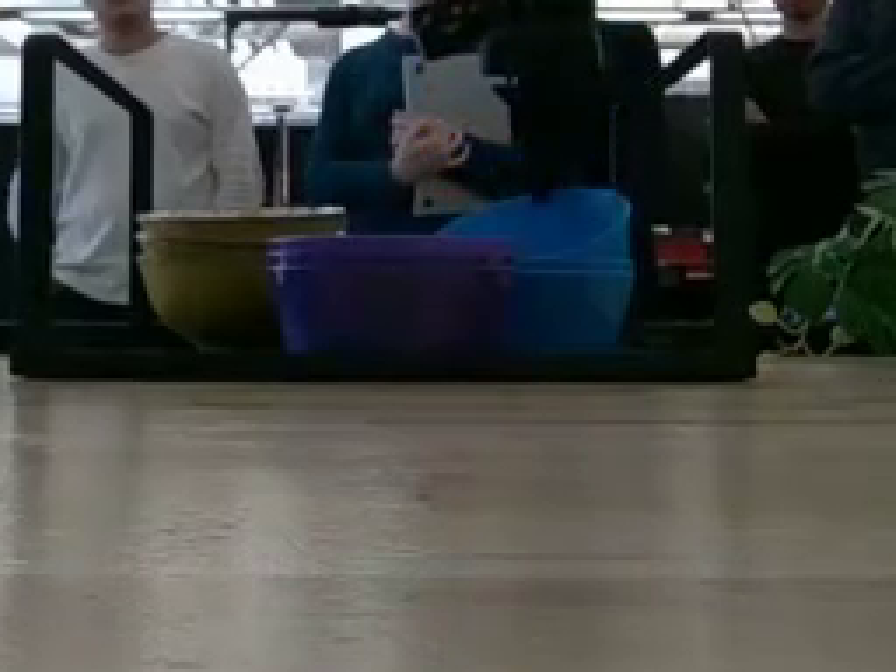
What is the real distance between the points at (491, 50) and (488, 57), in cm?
0.4
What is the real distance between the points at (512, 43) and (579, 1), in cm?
8.5
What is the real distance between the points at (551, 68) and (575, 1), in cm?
8.3
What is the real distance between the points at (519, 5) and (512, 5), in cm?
0.5
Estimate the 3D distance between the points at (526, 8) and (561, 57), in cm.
7.7
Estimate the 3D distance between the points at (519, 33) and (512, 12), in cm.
7.3
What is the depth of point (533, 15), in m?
0.674
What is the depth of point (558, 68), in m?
0.609
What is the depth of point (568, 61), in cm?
60.7
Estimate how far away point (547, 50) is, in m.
0.609
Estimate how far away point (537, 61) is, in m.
0.611
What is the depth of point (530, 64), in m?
0.611
